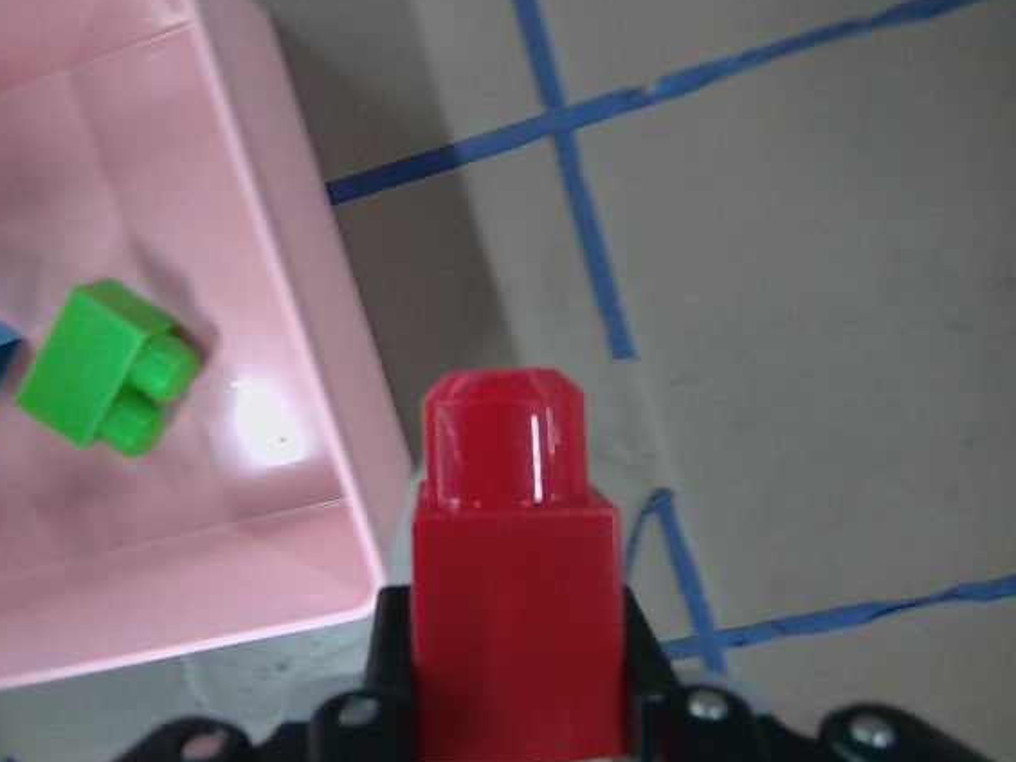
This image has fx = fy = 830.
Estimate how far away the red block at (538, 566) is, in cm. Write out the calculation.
Actual span ~ 3.1 cm
Edges: (414, 568), (620, 565)
Apparent span = sqrt((620 - 414)**2 + (568 - 565)**2) = 206 px
Depth = focal length * actual span / apparent span = 830 * 3.1 / 206 = 12.5 cm
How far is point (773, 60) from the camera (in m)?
0.327
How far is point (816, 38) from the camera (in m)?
0.323
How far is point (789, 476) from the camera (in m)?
0.355
